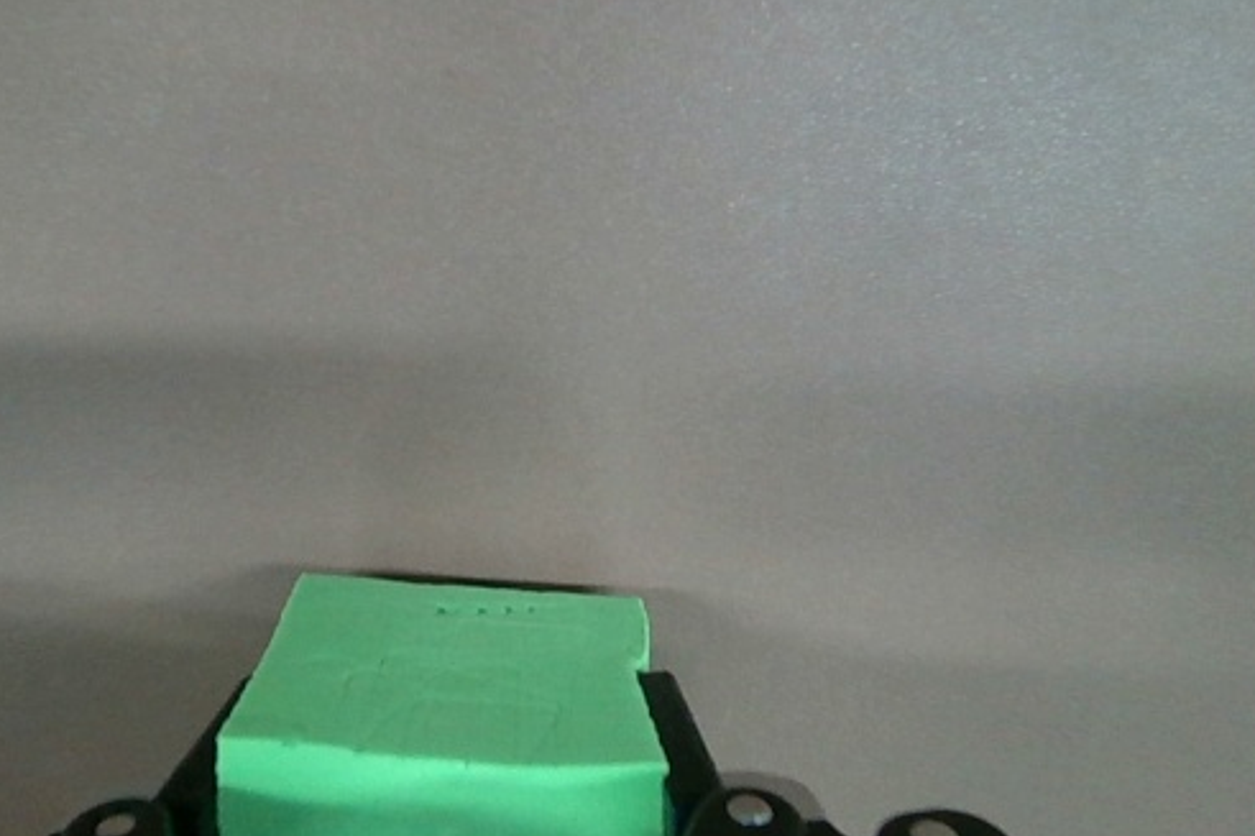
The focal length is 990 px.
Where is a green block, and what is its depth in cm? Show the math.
Location: (440, 760)
Edge pixels: (218, 770), (665, 770)
Apparent size = 665 - 218 = 447 px
True size ≈ 5.5 cm
Depth = focal length × true size / apparent size = 990 × 5.5 / 447 = 12.2 cm
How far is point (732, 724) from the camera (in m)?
0.194
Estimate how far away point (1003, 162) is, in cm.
18.2
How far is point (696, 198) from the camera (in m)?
0.184
